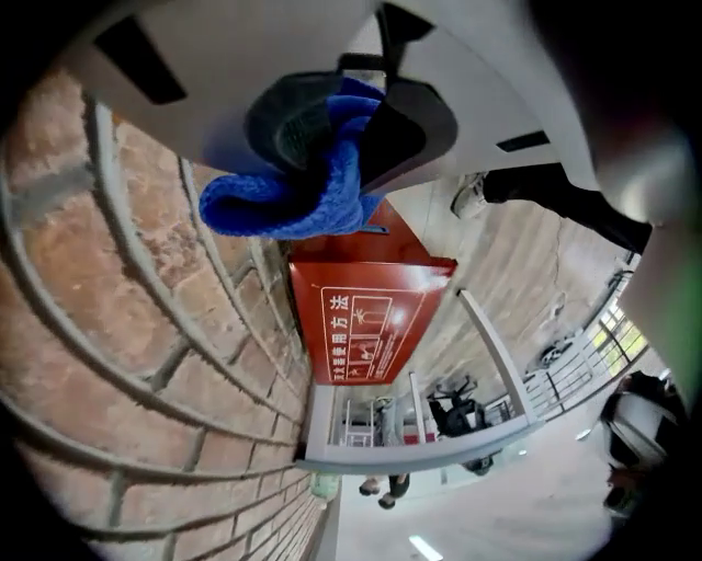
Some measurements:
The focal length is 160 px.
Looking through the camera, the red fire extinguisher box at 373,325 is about 228 millimetres away.
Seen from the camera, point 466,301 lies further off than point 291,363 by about 477 millimetres.
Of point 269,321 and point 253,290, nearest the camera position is point 253,290.
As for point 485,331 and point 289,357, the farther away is point 485,331.
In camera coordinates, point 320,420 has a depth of 378 millimetres.
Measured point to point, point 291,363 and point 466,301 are 906 millimetres apart.
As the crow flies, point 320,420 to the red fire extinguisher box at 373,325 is 380 millimetres.
